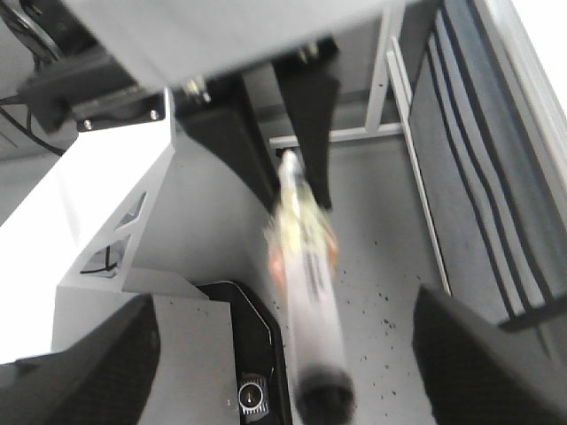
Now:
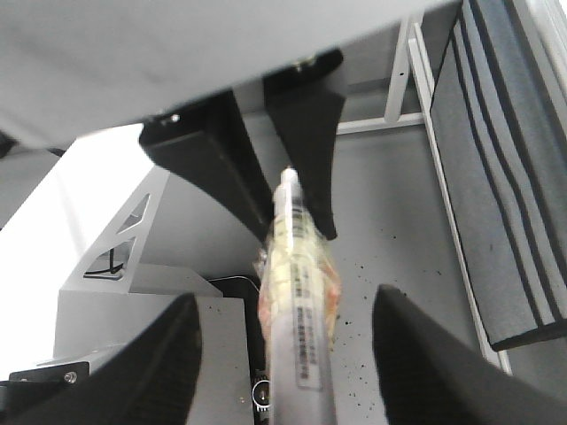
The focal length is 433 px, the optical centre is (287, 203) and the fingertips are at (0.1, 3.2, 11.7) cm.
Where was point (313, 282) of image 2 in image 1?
[318, 238]
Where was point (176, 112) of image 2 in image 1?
[209, 93]
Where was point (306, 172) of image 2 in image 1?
[308, 149]
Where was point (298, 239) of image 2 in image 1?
[302, 204]
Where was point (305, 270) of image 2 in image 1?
[310, 228]
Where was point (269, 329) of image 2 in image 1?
[283, 271]
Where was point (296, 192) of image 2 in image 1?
[297, 169]
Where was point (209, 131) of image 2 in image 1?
[233, 106]
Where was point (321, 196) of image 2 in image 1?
[320, 171]
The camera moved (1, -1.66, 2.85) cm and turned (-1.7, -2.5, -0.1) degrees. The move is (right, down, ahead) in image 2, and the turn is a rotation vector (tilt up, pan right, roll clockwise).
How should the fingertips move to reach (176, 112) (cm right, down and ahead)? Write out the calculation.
In image 1: (209, 93)
Lens distortion: small
Without the rotation = (209, 93) rotated by (1.7, 2.5, 0.1) degrees = (228, 80)
Parallax in x = 228 - 176 = 52 px
Pixels from centre = 228 - 287 = -59 px
Depth = (focal length × move right - pixels from centre × move ahead) / parallax = (433 × 1 - (-59) × 2.85) / 52 = (433 - (-168.15)) / 52 = 601.15 / 52 = 11.6 cm
Right of the camera = (x - centre x) × depth / focal length = (176 - 287) × 11.6 / 433 = -3.0 cm
Down from the camera = (y - centre y) × depth / focal length = (112 - 203) × 11.6 / 433 = -2.4 cm
From the fingertips = (right, down, depth) - fingertips = (-3.0, -2.4, 11.6) - (0.1, 3.2, 11.7) = (-3.1, -5.6, -0.1) cm
Would the fingertips close on that exact spot? no
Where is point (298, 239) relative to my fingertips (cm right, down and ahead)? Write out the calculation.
In image 1: (302, 204)
Lens distortion: small
Without the rotation = (302, 204) rotated by (1.7, 2.5, 0.1) degrees = (321, 191)
Parallax in y = 191 - 239 = -48 px
Pixels from centre = 191 - 203 = -12 px
Depth = (focal length × move down - pixels from centre × move ahead) / parallax = (433 × (-1.66) - (-12) × 2.85) / (-48) = (-718.78 - (-34.2)) / (-48) = -684.58 / (-48) = 14.3 cm
Right of the camera = (x - centre x) × depth / focal length = (298 - 287) × 14.3 / 433 = 0.4 cm
Down from the camera = (y - centre y) × depth / focal length = (239 - 203) × 14.3 / 433 = 1.2 cm
From the fingertips = (right, down, depth) - fingertips = (0.4, 1.2, 14.3) - (0.1, 3.2, 11.7) = (0.3, -2.0, 2.6) cm
Would the fingertips close on that exact spot? no
